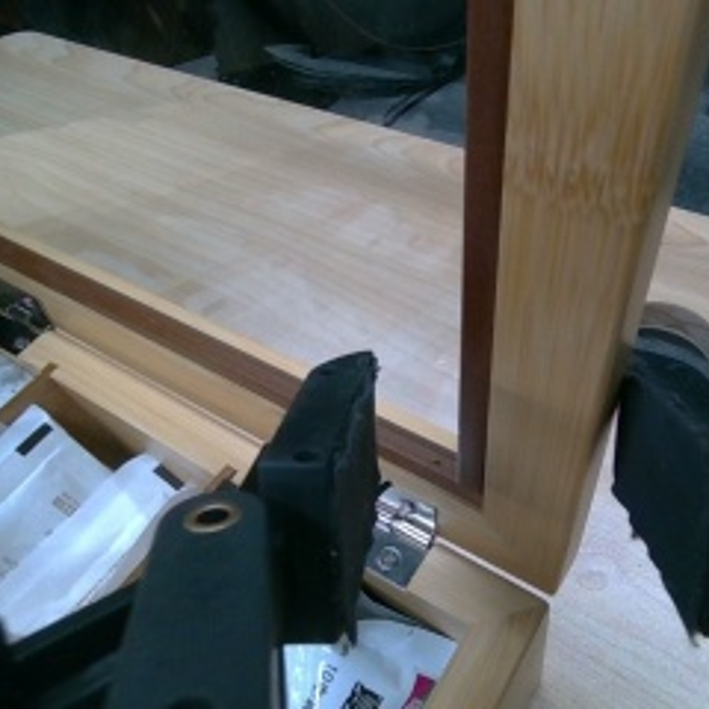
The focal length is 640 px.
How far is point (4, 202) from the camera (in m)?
0.361
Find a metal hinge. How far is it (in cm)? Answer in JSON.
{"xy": [406, 530], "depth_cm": 14.1}
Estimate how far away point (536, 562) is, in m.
0.128
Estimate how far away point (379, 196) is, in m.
0.333
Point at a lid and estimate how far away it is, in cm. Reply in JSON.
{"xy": [282, 234], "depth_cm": 32.1}
